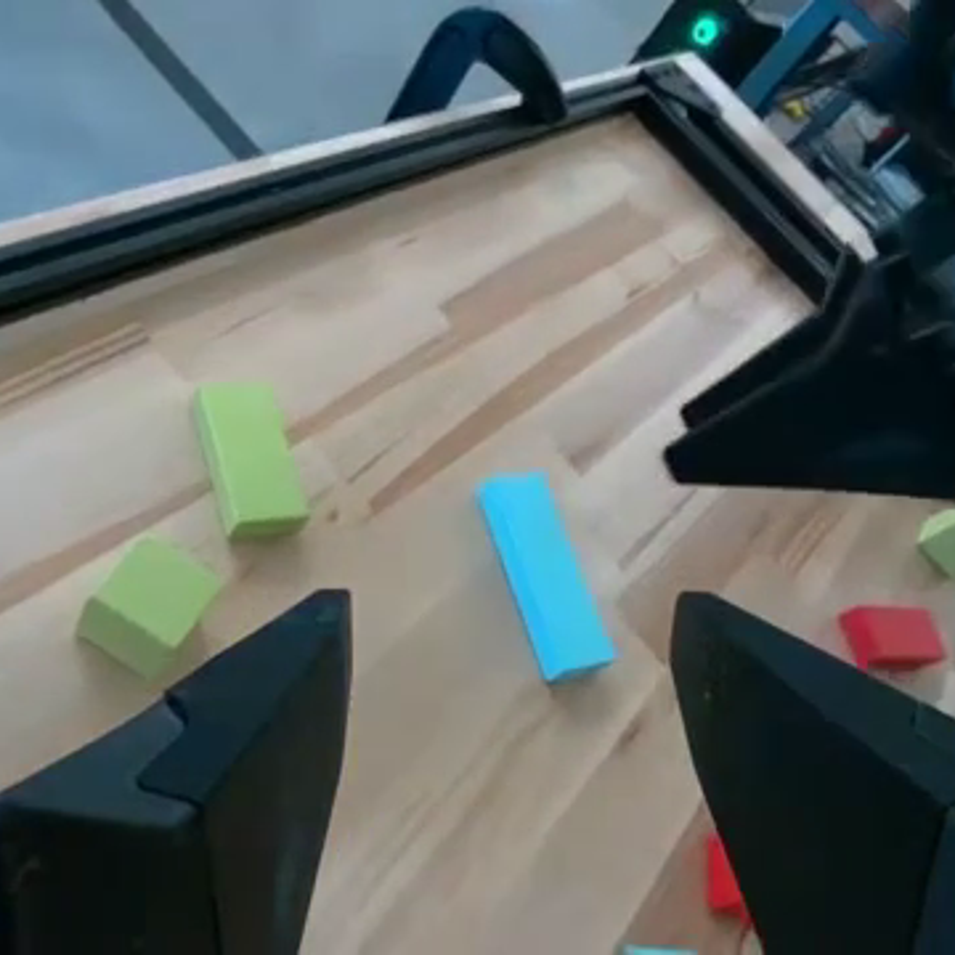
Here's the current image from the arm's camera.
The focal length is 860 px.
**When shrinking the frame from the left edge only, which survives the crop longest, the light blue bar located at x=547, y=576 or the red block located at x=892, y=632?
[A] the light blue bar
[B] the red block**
B

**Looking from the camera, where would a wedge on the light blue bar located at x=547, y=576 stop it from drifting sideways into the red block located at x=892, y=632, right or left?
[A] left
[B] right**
B

